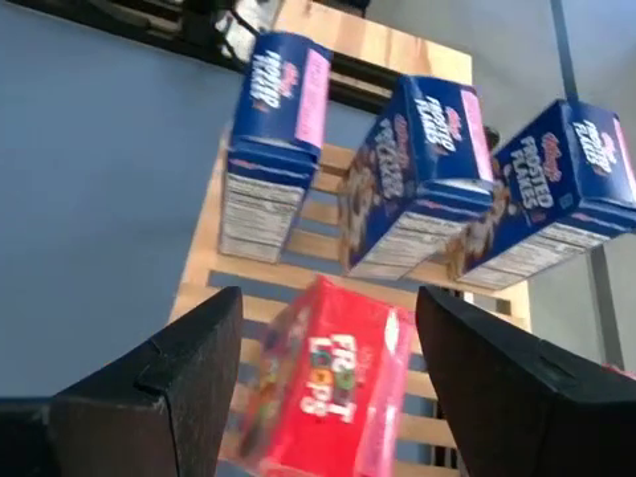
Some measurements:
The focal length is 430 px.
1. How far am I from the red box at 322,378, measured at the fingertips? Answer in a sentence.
The red box at 322,378 is located 4.9 centimetres from the end effector's fingertips.
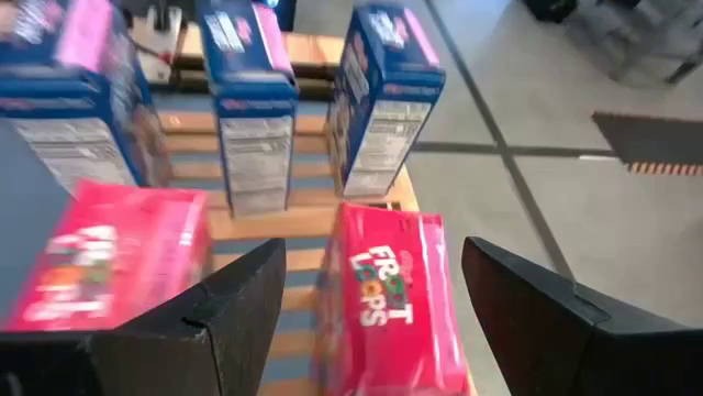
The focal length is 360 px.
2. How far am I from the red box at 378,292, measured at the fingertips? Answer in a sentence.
The red box at 378,292 is located 2.0 centimetres from the end effector's fingertips.
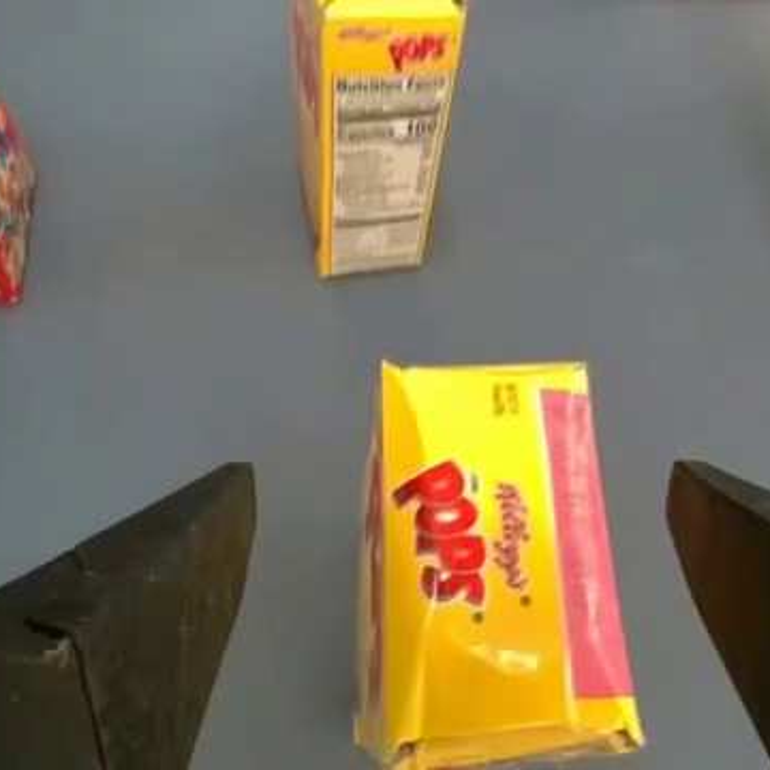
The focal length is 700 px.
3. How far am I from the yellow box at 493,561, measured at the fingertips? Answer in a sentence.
The yellow box at 493,561 is located 1.7 centimetres from the end effector's fingertips.
